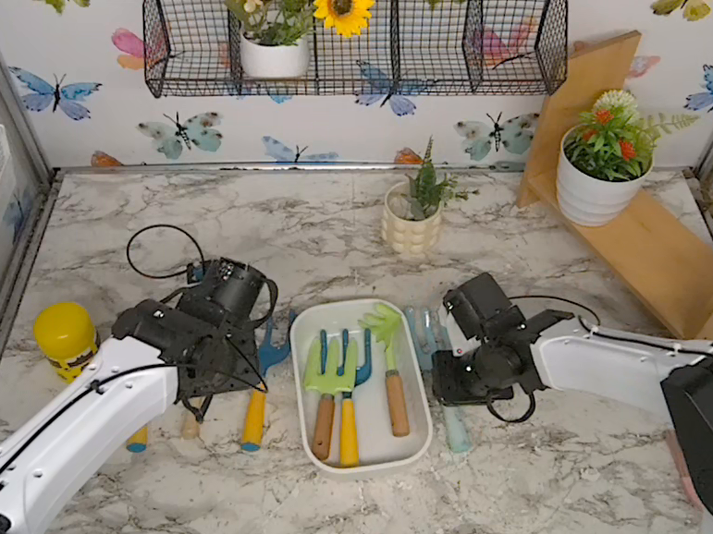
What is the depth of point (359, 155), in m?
1.269
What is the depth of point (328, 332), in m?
1.007
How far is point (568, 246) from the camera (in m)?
1.129
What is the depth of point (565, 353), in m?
0.653
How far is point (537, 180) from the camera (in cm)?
112.3
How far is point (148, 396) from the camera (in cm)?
54.3
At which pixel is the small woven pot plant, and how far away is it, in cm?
(411, 210), 104.4 cm
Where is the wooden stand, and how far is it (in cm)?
(661, 255), 103.3 cm
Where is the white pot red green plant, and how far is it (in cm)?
(601, 168), 96.7 cm
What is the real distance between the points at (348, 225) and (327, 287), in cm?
13.0
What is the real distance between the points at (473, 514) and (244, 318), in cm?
41.2
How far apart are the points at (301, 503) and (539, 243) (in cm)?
56.1
